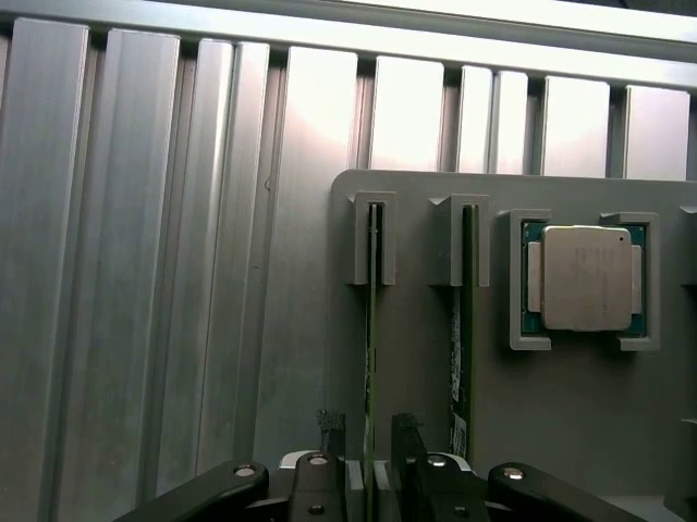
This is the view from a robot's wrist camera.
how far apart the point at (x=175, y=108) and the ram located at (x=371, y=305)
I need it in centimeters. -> 12.4
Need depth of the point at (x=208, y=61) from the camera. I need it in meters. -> 0.190
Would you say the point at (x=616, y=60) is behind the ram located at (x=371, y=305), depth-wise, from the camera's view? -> yes
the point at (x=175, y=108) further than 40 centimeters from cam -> no
